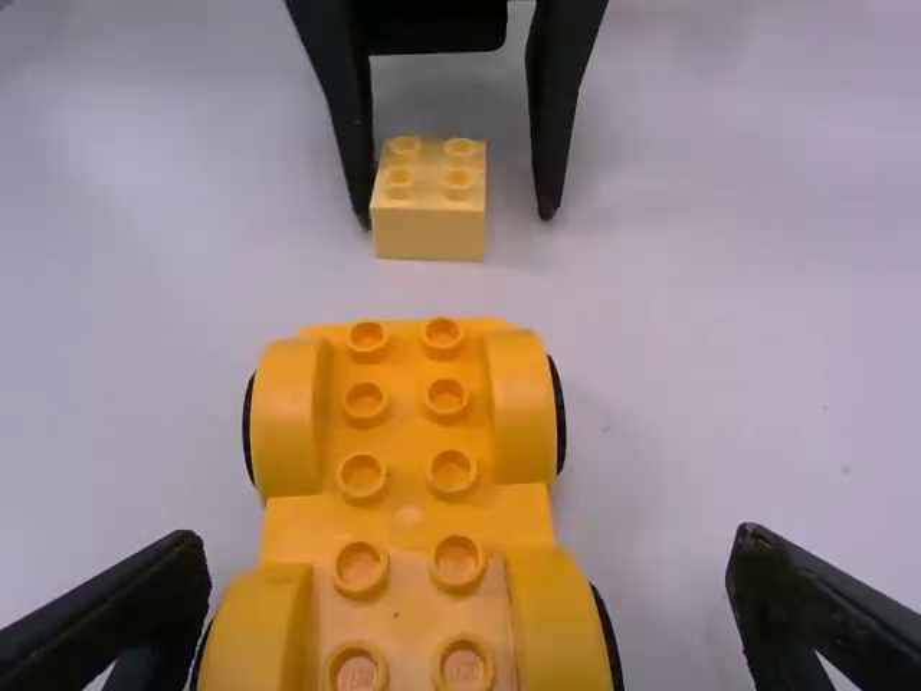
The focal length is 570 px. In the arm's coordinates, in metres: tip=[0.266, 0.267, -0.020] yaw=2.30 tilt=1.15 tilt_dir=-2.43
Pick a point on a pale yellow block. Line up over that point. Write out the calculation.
Pale yellow block: at (429, 229)
Where the gripper would land: (466, 559)
Gap right in the picture ≈ -0.009 m
Gap up in the picture ≈ 0.098 m
Picture right, in the arm's axes = (cos(yaw), sin(yaw)) = (cos(2.30), sin(2.30)) = (-0.666, 0.746)
Picture up, in the arm's axes = (-sin(yaw), cos(yaw)) = (-0.746, -0.666)
Move = gap right * picture right + gap up * picture up = -0.009 * (-0.666, 0.746) + 0.098 * (-0.746, -0.666) = (-0.067, -0.072) m
New position = tip + move = (0.266, 0.267) + (-0.067, -0.072) = (0.199, 0.195) m
Distance to move = sqrt((-0.067)^2 + (-0.072)^2) = 0.098 m
Lined up before moving (within 0.02 m)? 0.098 >= 0.02, so no
